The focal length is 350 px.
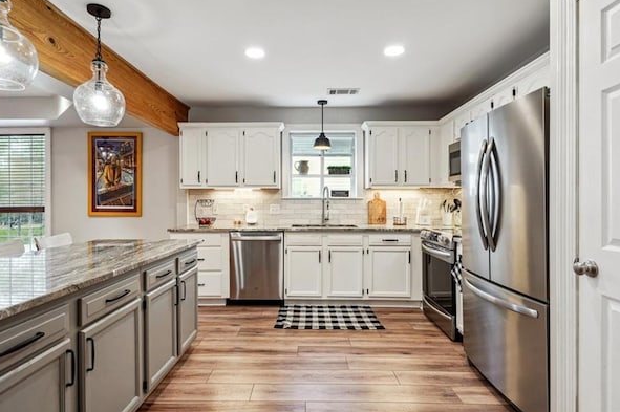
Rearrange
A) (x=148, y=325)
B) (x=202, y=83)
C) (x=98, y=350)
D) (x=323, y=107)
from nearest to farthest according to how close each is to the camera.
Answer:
(x=98, y=350) → (x=148, y=325) → (x=202, y=83) → (x=323, y=107)

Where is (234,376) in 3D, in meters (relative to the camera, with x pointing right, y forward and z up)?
(-0.53, 2.45, -1.21)

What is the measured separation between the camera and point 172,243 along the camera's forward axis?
2.69 meters

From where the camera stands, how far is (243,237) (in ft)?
13.7

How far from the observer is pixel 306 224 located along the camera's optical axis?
15.6ft

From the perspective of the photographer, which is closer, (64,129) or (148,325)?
(148,325)

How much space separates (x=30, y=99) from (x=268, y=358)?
4377mm

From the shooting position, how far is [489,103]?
3.17m

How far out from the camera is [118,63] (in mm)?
3039

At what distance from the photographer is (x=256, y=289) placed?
13.8ft

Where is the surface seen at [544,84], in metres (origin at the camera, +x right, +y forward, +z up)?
(1.60, 2.38, 0.83)

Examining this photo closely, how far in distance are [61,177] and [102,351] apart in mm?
4307

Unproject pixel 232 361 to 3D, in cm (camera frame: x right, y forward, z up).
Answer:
(-61, 270, -121)

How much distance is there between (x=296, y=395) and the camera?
222 centimetres

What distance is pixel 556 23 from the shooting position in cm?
161

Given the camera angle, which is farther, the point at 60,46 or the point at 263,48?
the point at 263,48

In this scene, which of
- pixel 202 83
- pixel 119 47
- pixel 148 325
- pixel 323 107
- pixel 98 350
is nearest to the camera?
pixel 98 350

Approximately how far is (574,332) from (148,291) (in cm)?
219

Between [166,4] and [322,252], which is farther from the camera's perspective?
[322,252]

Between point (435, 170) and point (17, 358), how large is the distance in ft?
14.1

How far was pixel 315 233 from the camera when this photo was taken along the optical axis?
4177 millimetres

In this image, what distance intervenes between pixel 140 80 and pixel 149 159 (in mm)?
1597

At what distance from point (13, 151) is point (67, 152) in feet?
2.71
